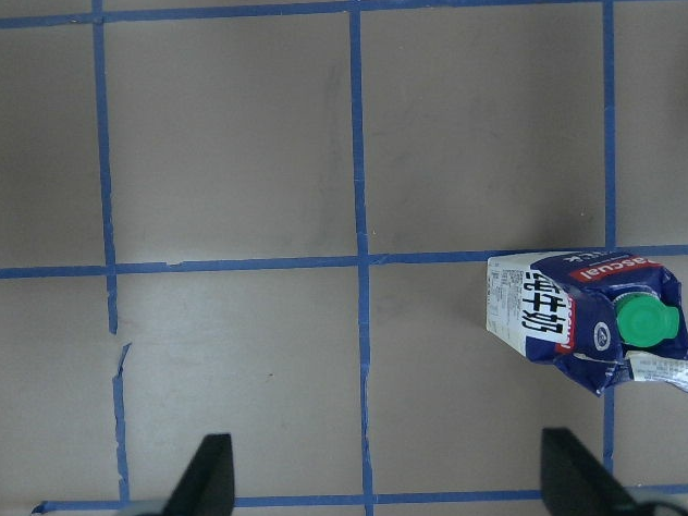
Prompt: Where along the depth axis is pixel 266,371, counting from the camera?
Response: The depth is 0.496 metres.

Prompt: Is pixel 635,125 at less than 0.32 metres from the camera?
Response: no

